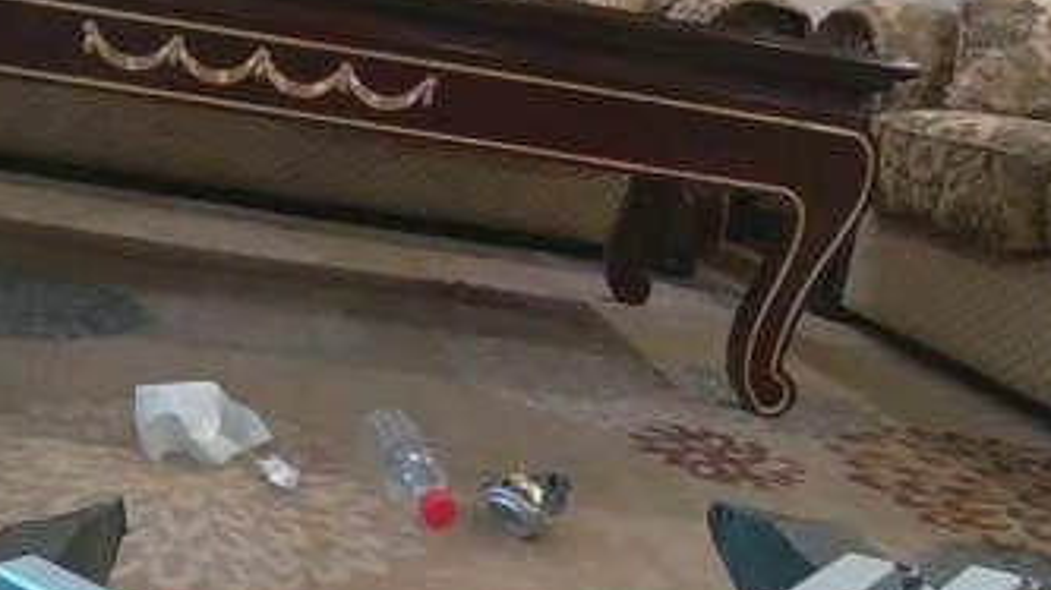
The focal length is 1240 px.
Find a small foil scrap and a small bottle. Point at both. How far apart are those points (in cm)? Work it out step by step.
Small foil scrap: pixel (525, 500), depth ≈ 112.8 cm
Small bottle: pixel (415, 471), depth ≈ 114.0 cm
Offset in the image plane ≈ 10.3 cm
Depth offset = 114.0 - 112.8 = 1.2 cm
Straight-line distance = √(offset in the image plane² + depth offset²) = √(10.3² + 1.2²) = 10.4 cm
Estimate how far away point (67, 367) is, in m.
1.42
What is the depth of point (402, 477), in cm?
115.6
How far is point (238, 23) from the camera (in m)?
1.57
